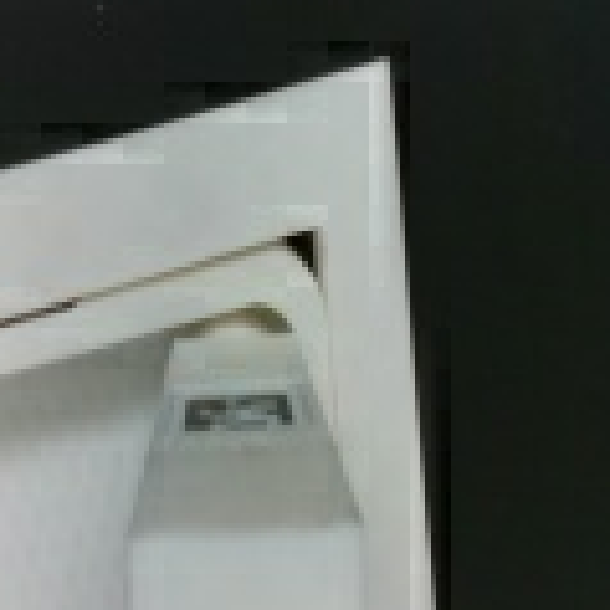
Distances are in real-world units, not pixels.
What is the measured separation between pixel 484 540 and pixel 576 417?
0.033m

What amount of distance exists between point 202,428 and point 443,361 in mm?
110

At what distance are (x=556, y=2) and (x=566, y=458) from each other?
2.90 inches

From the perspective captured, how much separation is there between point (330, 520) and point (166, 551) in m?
0.022

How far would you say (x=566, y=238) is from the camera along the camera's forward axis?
23.8 cm

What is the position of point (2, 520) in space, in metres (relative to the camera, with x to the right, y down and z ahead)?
(-0.085, 0.034, 0.224)

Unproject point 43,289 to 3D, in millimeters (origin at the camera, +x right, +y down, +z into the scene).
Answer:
(-65, -2, 198)

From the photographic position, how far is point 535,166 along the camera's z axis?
0.773ft

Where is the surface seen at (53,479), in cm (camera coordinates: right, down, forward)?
(-7.1, 2.8, 22.5)

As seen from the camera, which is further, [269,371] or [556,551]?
[556,551]

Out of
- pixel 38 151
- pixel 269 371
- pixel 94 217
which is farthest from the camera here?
pixel 38 151

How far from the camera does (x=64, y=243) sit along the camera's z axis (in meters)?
0.198

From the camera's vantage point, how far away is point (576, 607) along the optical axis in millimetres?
244

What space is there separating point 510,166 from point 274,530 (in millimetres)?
150

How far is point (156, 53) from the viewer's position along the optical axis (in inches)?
8.84

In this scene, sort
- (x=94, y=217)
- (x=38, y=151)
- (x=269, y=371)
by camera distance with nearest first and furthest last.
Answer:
(x=269, y=371) → (x=94, y=217) → (x=38, y=151)

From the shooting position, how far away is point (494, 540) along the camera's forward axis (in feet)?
0.789

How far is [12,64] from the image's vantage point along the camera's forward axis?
0.221 metres

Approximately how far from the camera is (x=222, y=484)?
119mm

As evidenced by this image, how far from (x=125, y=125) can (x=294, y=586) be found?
139mm

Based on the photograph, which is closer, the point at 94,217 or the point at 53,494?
the point at 94,217

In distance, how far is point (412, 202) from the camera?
0.233 metres

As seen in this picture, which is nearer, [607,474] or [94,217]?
[94,217]
